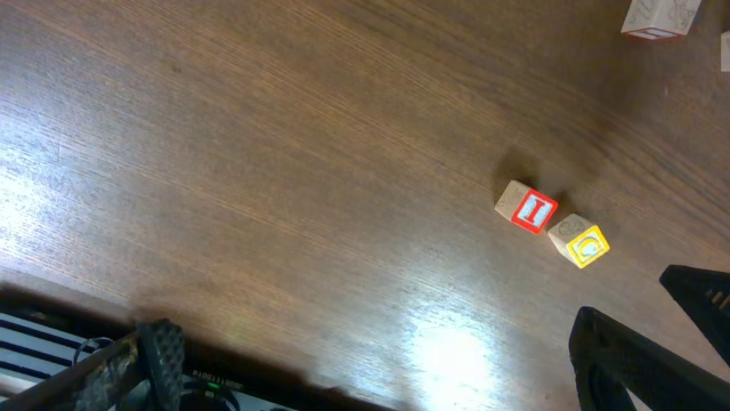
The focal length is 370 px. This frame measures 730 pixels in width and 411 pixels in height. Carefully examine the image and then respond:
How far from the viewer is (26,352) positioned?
0.309m

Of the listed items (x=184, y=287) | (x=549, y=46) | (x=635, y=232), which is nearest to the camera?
(x=549, y=46)

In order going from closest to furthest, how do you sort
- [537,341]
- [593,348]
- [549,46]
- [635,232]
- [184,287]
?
[593,348] → [549,46] → [184,287] → [635,232] → [537,341]

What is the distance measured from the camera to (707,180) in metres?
0.335

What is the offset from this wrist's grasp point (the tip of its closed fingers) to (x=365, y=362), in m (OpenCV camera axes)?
(0.001, 0.119, 0.266)

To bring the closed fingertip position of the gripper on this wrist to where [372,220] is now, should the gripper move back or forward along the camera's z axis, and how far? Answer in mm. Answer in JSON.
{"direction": "forward", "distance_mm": 221}

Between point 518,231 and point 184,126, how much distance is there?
0.291 metres

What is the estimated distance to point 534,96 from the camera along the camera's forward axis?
0.296 meters

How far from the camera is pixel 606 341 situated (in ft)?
0.256

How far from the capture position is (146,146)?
27.9 cm

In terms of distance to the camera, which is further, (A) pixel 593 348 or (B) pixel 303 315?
(B) pixel 303 315

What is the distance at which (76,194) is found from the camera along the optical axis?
28.6 cm

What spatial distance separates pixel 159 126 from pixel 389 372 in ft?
0.993

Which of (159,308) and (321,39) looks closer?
(321,39)

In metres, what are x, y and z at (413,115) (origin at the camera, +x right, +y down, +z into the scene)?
(0.038, -0.071, 0.291)

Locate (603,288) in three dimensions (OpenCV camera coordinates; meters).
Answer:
(0.235, 0.081, 0.361)

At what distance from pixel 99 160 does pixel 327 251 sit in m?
0.190

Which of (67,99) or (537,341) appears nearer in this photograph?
(67,99)

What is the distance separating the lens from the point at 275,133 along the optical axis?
0.285 meters

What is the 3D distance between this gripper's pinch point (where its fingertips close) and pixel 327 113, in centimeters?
21.8

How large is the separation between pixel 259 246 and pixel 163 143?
4.28 inches

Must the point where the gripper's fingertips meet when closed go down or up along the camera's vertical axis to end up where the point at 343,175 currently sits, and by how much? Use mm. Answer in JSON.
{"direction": "up", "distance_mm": 59}

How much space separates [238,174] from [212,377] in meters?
0.177

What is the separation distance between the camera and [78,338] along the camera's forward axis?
0.309 meters

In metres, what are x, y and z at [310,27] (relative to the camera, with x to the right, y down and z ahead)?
(-0.039, -0.128, 0.265)

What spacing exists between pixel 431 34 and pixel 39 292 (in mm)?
381

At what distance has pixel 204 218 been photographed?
301 mm
